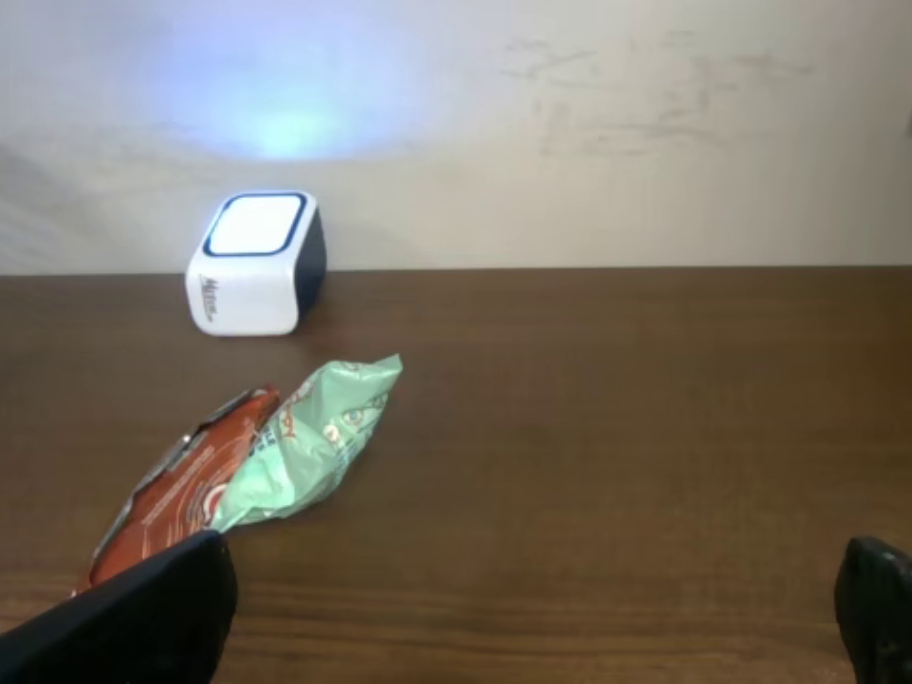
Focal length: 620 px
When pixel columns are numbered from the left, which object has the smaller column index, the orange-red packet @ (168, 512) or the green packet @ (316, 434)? the orange-red packet
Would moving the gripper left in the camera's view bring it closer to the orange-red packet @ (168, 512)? yes
